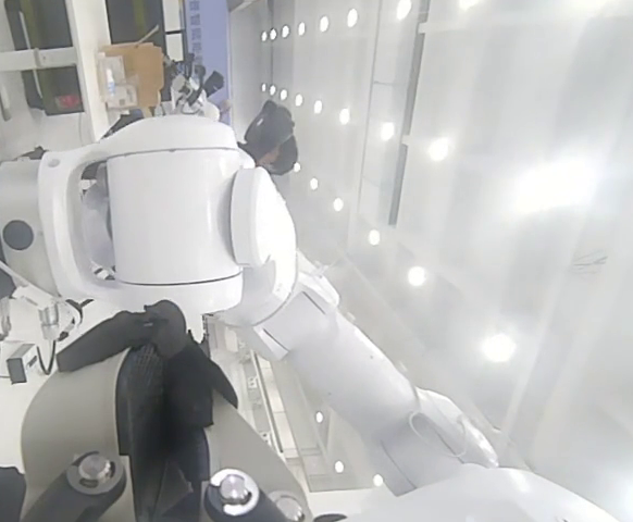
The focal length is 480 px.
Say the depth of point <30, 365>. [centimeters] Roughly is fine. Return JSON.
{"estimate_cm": 216}
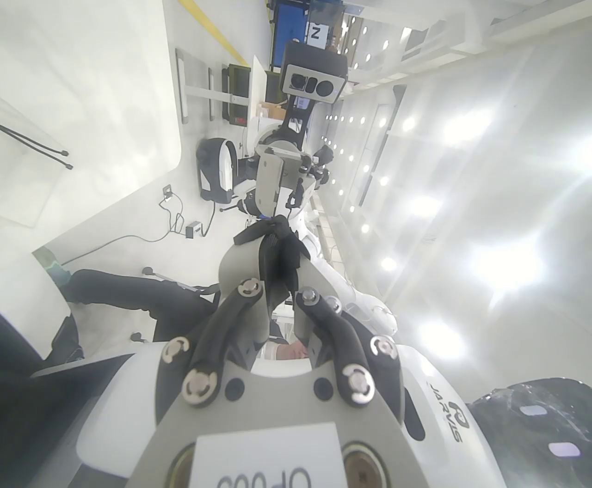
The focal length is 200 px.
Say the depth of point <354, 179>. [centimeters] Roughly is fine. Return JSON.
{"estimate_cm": 655}
